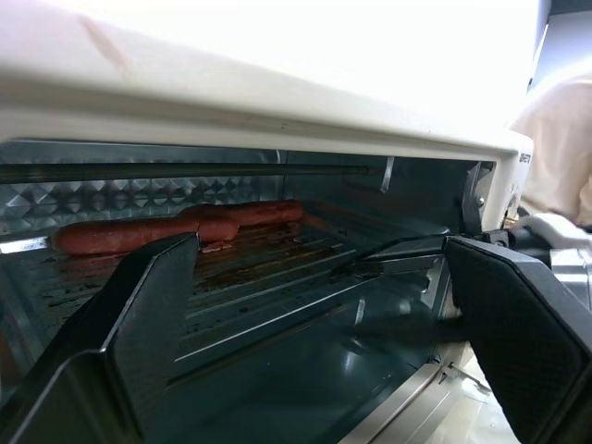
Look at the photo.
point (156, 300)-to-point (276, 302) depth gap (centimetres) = 23.7
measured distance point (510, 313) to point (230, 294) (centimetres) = 25.7
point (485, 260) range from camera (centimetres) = 8.4
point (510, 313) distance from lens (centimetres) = 7.3
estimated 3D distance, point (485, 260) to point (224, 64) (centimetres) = 7.6
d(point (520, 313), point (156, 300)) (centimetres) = 7.3
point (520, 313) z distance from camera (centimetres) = 7.0
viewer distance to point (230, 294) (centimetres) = 30.7
